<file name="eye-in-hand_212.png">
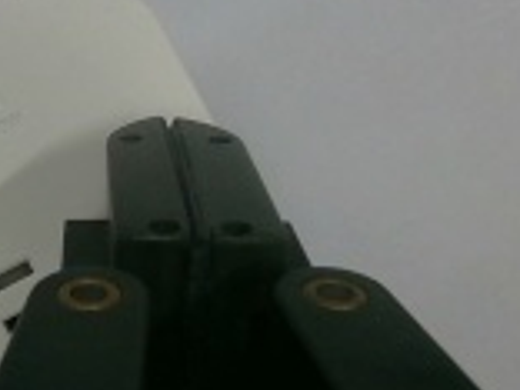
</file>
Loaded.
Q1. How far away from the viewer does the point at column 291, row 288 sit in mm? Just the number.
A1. 82

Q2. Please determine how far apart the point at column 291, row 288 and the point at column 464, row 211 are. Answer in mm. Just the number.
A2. 86

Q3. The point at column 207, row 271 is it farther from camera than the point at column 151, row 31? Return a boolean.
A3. false

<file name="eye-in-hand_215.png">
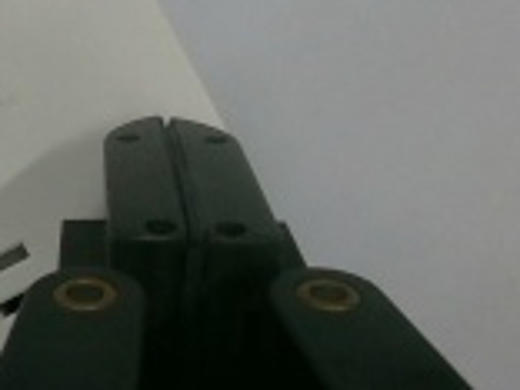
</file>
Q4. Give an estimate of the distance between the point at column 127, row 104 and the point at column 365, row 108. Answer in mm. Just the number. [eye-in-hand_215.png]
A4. 57

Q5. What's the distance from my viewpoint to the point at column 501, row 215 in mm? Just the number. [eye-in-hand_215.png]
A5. 155

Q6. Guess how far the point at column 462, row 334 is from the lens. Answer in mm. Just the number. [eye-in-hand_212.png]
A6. 156

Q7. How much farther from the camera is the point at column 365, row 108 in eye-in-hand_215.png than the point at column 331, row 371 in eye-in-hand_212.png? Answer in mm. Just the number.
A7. 83

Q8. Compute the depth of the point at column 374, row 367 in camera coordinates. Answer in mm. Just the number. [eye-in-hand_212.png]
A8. 70

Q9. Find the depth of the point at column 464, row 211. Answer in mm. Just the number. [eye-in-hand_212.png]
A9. 159

